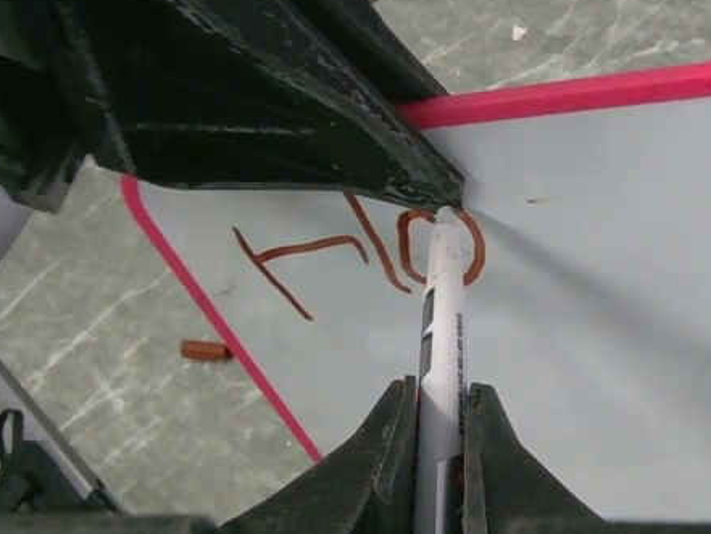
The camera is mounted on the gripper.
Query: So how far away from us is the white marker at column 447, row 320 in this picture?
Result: 15.0 centimeters
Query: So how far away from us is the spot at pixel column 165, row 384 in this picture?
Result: 54.1 centimeters
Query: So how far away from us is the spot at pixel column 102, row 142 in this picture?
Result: 17.1 centimeters
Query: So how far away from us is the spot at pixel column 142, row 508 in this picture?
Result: 51.9 centimeters
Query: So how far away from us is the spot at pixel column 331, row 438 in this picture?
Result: 29.5 centimeters
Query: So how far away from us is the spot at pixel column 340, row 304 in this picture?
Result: 23.6 centimeters
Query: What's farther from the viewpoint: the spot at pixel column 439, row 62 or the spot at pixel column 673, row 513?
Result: the spot at pixel column 439, row 62
